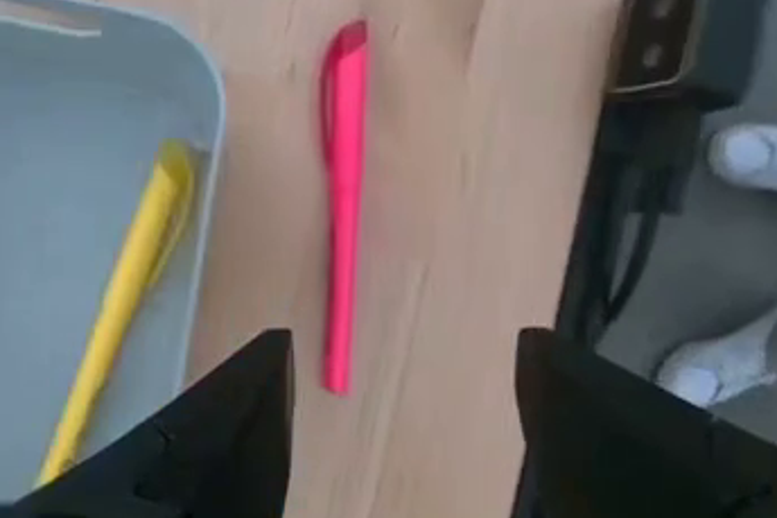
Input: Suppose the pink marker at <339, 197> leans over sideways onto the yellow marker at <125, 306>. Which side of the pink marker at <339, 197> should be propped, left or right, camera's view?
Output: left
Input: Swinging the camera to the right, is the yellow marker at <125, 306> lost from view later or earlier than the middle of the current shot?
Output: earlier
